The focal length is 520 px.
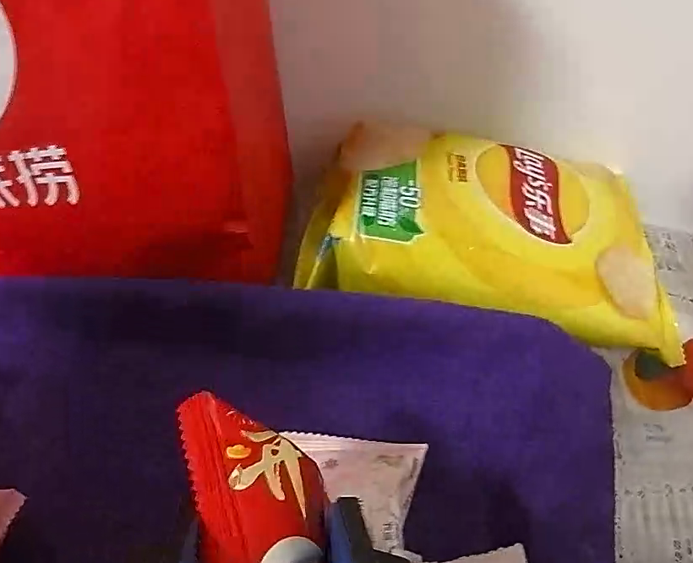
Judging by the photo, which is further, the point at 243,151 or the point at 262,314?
the point at 262,314

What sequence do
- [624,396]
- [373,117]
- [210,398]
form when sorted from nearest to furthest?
[210,398], [624,396], [373,117]

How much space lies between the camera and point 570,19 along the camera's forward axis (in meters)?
0.228

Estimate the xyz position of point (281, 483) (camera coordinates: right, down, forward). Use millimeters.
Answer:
(-14, 45, 110)

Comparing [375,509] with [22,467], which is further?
[22,467]

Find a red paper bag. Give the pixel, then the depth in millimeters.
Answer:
(52, 57), 139 millimeters

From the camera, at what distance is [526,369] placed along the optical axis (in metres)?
0.184

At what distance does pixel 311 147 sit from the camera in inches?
11.37

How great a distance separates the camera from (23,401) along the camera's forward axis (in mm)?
197

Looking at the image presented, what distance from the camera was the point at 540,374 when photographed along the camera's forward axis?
182 millimetres

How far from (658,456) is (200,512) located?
0.196 meters

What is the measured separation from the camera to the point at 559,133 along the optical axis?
0.905 ft

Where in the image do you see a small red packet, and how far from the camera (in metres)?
(256,497), 0.104 metres

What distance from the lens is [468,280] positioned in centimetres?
21.0

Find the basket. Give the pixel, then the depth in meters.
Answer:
(422, 379), 0.193 meters

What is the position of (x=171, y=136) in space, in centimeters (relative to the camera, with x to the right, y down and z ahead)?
(-5.6, -5.0, 16.3)

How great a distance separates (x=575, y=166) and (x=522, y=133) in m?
0.036

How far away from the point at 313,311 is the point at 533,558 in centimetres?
11.9

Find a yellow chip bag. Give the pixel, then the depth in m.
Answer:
[491, 234], 0.220 m

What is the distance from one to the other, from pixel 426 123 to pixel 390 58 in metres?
0.043

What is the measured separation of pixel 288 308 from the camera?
0.658 ft
